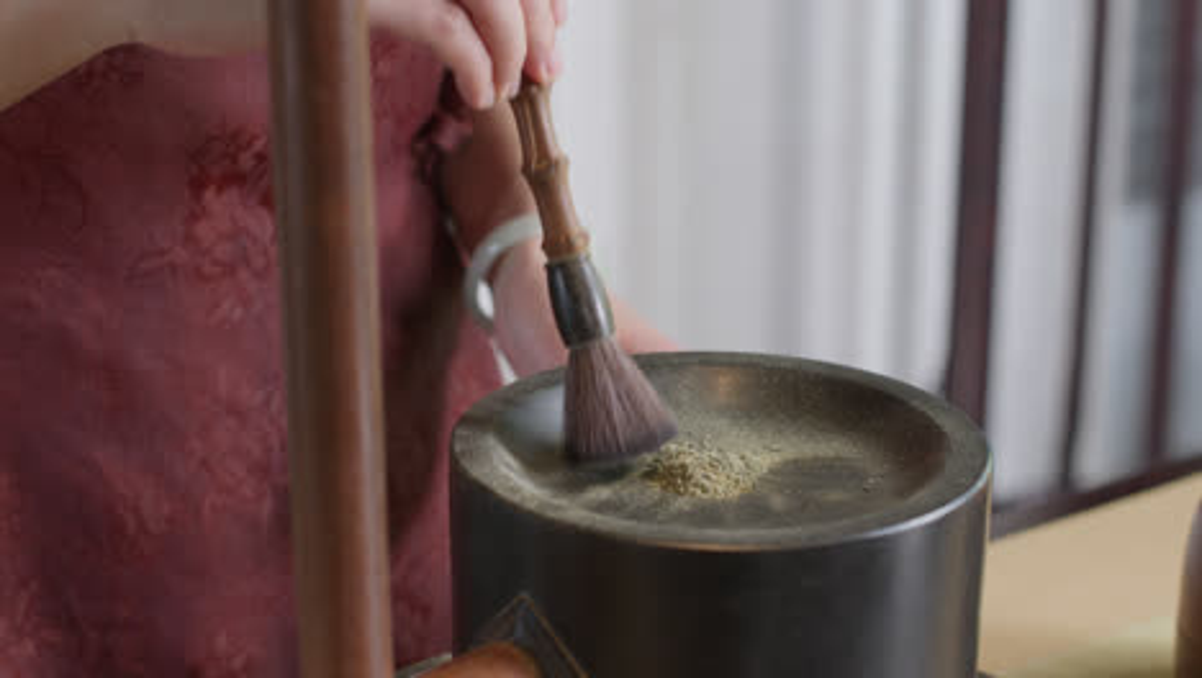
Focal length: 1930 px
Question: Can you estimate how long the brush at pixel (584, 312) is? No need to be exact. Don't use digits.
Answer: fourteen centimetres

Question: How far does the camera sit from the wooden brush handle at pixel (548, 173)? No need to be exact. Don't use digits.
Answer: sixty-seven centimetres

Question: What is the true 3D distance from the wooden brush handle at pixel (548, 173) to the brush at pixel (584, 312)? No need to be exact. Don't use digits.
Answer: five centimetres

